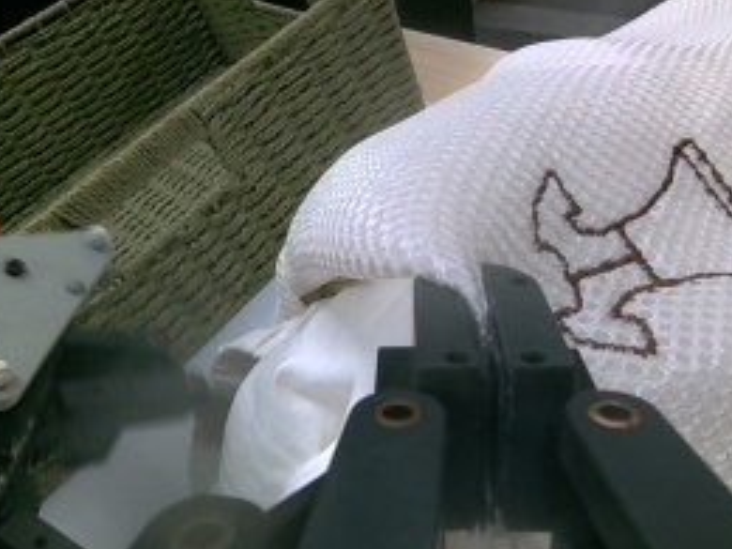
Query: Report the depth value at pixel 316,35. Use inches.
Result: Close to 13.9in.
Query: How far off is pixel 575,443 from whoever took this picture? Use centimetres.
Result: Close to 6.5cm.
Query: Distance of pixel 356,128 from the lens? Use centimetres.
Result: Roughly 39.5cm.
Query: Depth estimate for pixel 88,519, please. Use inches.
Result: I'd say 12.6in.
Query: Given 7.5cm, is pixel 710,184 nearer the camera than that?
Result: no
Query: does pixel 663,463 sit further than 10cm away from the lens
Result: no
